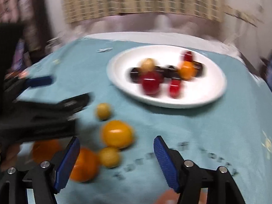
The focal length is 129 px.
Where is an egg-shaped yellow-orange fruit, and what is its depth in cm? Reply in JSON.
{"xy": [117, 134], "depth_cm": 15.1}
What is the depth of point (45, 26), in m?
1.20
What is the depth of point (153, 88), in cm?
20.5
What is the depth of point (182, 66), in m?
0.24
